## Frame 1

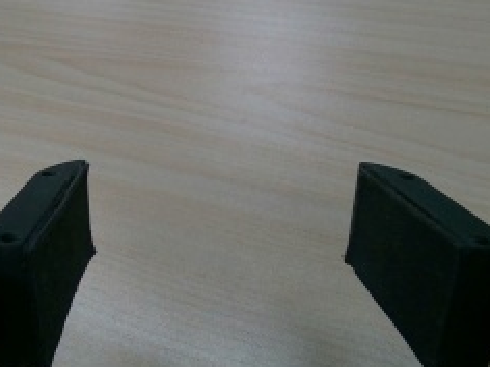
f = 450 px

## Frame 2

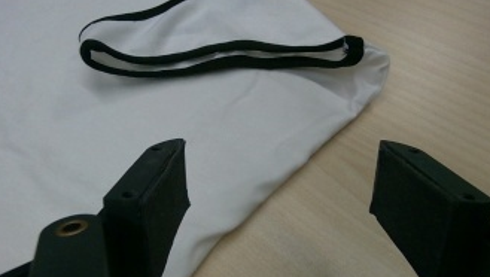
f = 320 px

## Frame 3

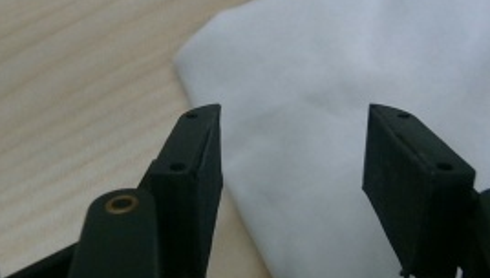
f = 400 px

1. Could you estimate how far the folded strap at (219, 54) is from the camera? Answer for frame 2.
21.5 cm
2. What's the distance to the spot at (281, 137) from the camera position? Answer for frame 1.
17.6 cm
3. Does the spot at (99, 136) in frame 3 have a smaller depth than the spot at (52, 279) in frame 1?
nope
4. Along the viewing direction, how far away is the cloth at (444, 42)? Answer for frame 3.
15.3 cm
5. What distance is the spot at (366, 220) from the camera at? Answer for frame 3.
13.8 cm
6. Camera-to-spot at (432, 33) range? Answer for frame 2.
23.3 cm
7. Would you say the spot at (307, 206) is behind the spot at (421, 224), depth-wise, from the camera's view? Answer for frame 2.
yep
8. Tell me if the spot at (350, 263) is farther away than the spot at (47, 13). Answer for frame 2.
nope
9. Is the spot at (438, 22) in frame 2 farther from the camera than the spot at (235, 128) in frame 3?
yep
